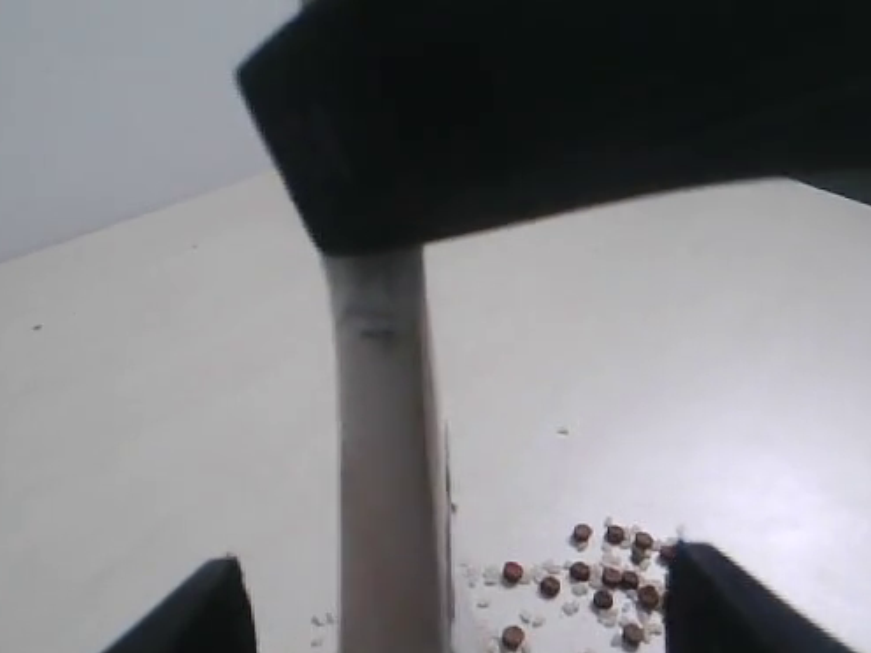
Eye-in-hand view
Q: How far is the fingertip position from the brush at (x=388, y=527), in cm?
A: 3.8 cm
